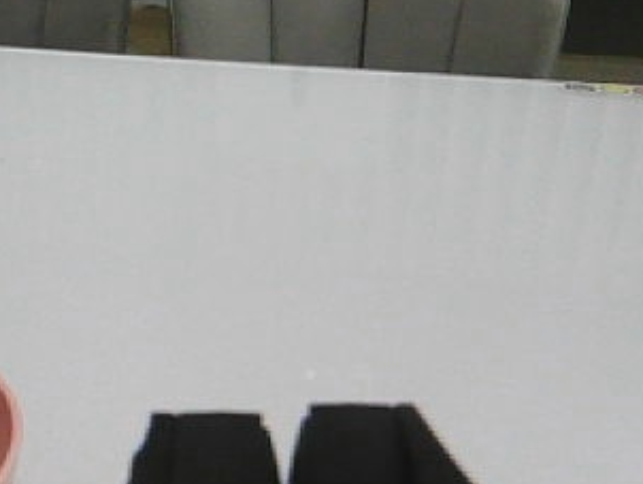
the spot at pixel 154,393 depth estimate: 45.9 centimetres
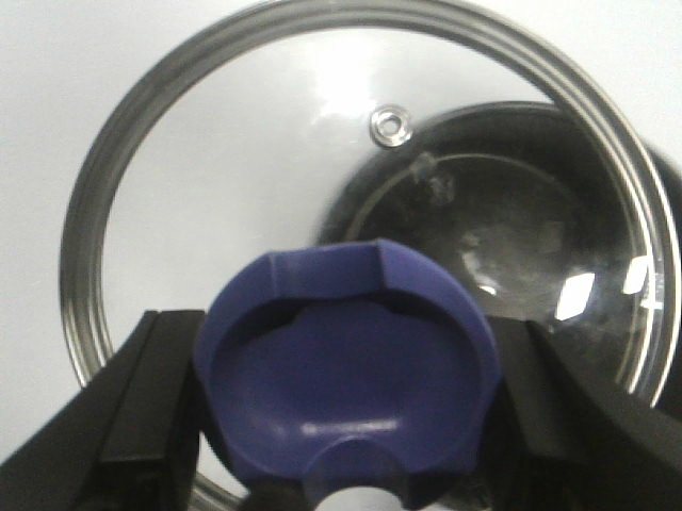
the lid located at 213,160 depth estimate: 30.4 centimetres
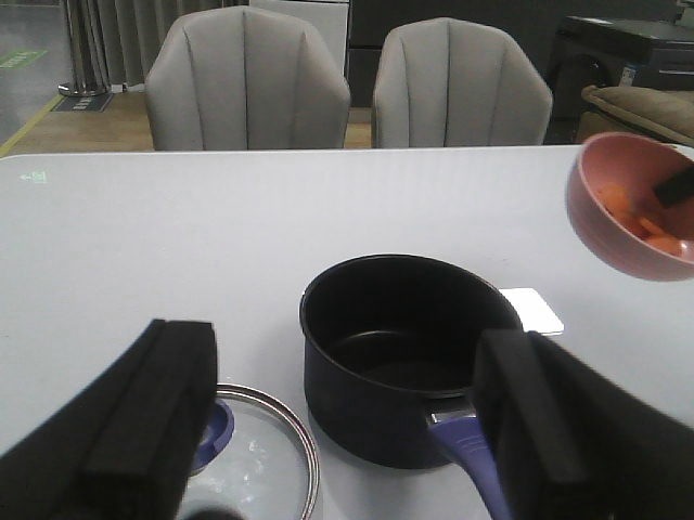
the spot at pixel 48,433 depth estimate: 7.1 centimetres
